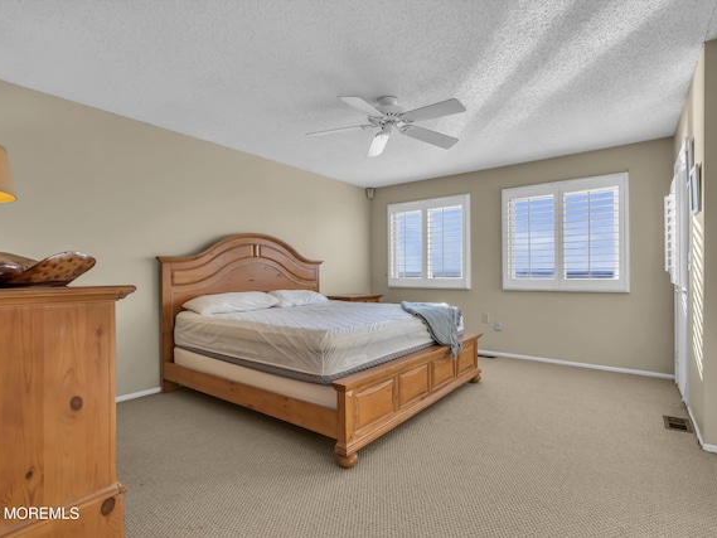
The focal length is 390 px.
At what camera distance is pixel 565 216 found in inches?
175

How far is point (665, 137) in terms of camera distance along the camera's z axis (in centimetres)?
394

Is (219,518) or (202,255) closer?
(219,518)

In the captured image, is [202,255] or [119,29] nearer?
[119,29]

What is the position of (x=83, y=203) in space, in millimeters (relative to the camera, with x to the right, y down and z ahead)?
(-2234, -533, 3135)

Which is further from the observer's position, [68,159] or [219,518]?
[68,159]

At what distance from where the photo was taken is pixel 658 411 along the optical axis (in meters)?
3.02

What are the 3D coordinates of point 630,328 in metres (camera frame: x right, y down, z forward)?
(2.88, 0.63, 4.12)

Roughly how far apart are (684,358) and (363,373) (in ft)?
9.15

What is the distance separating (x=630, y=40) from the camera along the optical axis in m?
2.27

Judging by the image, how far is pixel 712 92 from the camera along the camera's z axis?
7.65 ft

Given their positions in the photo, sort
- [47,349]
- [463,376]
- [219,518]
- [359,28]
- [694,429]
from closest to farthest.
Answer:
[47,349]
[219,518]
[359,28]
[694,429]
[463,376]

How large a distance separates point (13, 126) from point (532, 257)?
507cm

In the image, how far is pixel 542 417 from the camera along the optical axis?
9.56ft

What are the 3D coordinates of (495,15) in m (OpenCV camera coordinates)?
(0.73, -1.34, 2.05)

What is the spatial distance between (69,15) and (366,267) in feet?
15.3

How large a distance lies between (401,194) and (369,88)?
124 inches

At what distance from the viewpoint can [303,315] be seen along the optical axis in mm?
3332

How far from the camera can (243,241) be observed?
4.24m

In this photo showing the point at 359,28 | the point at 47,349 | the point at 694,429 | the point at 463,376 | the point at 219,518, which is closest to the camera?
the point at 47,349

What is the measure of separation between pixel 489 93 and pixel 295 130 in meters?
1.75

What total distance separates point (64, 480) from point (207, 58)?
2.38 metres

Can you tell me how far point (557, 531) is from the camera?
1.66 metres
